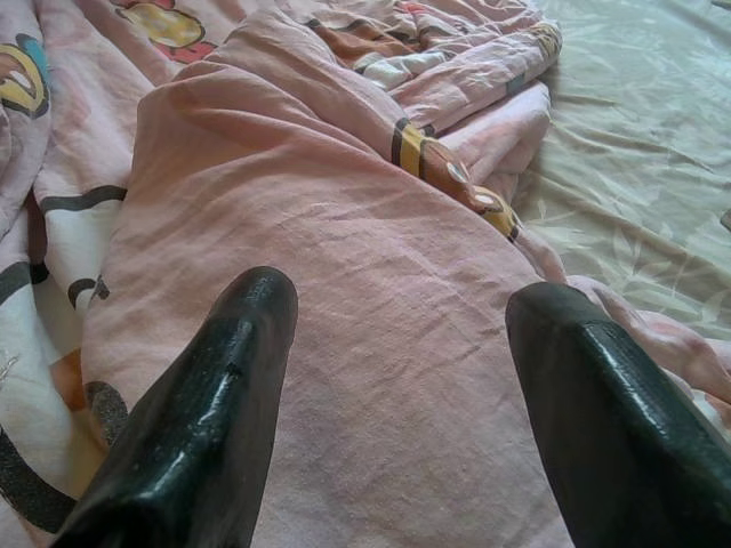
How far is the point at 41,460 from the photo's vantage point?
14.7 cm

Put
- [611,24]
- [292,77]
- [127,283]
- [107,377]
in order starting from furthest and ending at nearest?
[611,24] > [292,77] > [127,283] > [107,377]

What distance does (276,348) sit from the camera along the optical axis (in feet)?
0.298

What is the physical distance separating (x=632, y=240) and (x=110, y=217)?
1.075 ft

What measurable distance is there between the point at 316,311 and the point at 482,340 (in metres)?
0.059

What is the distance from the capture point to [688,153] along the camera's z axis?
44.0 centimetres

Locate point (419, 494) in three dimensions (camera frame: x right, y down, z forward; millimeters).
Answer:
(14, 61, 128)

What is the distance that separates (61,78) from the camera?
277 millimetres

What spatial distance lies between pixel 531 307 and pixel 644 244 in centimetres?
28.3

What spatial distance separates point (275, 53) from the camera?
21.8 cm

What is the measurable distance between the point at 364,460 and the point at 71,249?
16.5 cm

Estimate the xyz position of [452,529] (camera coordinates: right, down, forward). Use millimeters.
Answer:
(23, 69, 126)

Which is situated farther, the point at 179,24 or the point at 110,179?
the point at 179,24

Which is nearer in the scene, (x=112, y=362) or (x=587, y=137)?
(x=112, y=362)

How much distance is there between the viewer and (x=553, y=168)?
37.6 centimetres

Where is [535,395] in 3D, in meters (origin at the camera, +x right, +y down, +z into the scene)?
(0.033, 0.023, 0.090)

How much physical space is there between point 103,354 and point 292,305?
83 mm

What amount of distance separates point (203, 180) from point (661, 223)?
332 mm

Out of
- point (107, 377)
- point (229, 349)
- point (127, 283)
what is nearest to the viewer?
point (229, 349)

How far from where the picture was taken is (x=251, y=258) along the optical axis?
166 mm

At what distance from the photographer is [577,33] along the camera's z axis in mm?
643

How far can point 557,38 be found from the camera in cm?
48.2

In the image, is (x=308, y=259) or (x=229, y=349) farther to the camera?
(x=308, y=259)
